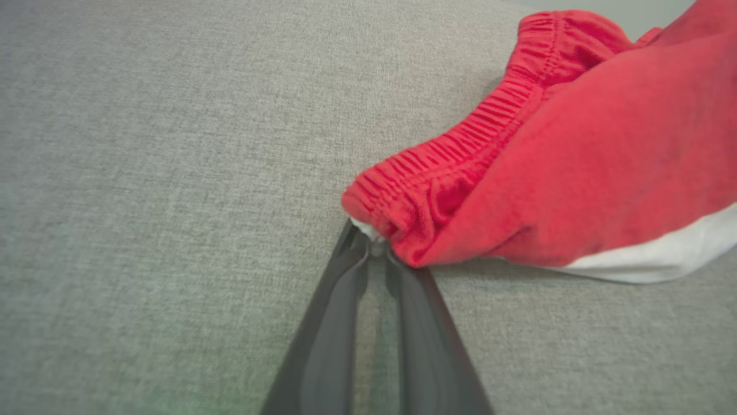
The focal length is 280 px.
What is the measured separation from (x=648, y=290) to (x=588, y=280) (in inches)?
1.05

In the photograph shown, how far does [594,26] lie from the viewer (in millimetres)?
121

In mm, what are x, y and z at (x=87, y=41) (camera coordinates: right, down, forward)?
(-149, -83, 140)

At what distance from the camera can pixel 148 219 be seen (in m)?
0.092

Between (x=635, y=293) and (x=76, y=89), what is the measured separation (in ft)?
0.817

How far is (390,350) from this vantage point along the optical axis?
0.274 feet

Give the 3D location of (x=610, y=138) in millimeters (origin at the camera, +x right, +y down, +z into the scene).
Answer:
(76, -19, 86)

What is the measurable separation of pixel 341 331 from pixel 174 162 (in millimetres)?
92

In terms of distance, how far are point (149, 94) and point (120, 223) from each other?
65 millimetres

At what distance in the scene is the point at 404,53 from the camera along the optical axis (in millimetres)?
167

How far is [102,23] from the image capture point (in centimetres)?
15.1

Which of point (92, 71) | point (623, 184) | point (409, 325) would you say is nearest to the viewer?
point (409, 325)

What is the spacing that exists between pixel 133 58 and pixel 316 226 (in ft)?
0.434

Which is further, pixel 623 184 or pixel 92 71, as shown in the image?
pixel 92 71

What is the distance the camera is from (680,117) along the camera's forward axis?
0.296 ft

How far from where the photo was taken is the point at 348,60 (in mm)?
155

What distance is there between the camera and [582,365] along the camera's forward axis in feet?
0.289

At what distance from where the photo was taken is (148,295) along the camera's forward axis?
0.081 m

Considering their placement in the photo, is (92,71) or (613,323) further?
(92,71)

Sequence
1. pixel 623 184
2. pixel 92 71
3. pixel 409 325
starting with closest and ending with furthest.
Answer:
pixel 409 325 → pixel 623 184 → pixel 92 71

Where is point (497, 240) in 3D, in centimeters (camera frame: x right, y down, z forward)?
(3.6, 1.2, 7.8)

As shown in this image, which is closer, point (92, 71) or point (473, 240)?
point (473, 240)

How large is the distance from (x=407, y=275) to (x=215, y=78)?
0.128 metres
